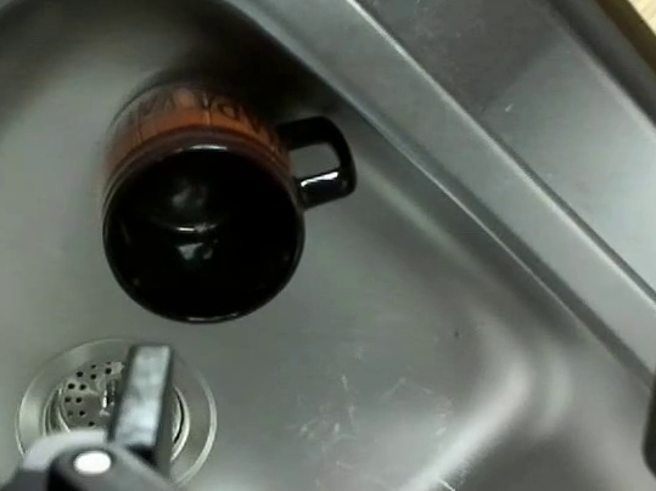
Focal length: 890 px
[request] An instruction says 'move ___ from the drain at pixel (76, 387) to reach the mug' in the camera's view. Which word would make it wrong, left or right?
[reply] left
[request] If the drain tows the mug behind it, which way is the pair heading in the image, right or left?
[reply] left
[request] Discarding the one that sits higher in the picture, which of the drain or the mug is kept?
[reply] the drain
